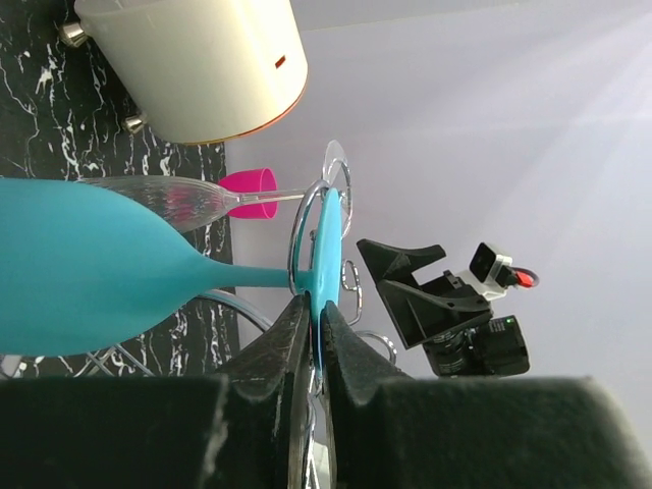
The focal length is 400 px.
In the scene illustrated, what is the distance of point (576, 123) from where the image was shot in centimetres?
75.8

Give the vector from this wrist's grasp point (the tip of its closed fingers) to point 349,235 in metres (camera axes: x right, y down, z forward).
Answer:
(0.070, -0.044, 0.725)

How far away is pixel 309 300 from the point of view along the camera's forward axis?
0.135m

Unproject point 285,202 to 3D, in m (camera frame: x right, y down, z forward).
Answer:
(-0.074, -0.102, 0.907)

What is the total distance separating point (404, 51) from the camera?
835 millimetres

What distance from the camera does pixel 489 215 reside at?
31.47 inches

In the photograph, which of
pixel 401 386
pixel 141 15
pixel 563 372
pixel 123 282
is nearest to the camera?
pixel 401 386

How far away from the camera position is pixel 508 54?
2.577 feet

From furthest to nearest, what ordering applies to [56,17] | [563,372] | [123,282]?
[563,372] → [56,17] → [123,282]

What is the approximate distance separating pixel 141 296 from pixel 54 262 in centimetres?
3.3

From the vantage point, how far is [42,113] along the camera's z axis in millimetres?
426

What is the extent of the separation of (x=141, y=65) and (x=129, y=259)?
14.78 inches

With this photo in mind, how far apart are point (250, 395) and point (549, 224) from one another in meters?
0.868

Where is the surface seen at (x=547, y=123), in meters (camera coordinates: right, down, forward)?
(0.446, -0.241, 0.769)

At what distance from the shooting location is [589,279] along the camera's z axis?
0.768 m

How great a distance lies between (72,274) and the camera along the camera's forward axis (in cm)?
14.8

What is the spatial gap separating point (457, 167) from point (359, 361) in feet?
2.626

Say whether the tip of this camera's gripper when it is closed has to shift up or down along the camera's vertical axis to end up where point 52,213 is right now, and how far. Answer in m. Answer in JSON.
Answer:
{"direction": "up", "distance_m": 0.032}

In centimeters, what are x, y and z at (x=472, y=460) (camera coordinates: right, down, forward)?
(1.1, 1.6, 2.9)

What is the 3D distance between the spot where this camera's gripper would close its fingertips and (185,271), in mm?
54

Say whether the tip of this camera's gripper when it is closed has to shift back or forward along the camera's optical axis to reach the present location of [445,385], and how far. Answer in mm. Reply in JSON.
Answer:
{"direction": "back", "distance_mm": 116}

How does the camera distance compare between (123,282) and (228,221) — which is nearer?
(123,282)

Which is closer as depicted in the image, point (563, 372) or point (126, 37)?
point (126, 37)

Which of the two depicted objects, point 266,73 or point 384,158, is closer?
point 266,73

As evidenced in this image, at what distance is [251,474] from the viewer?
0.169ft

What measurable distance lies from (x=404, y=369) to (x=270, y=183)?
1.615ft

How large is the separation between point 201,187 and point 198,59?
0.767 ft
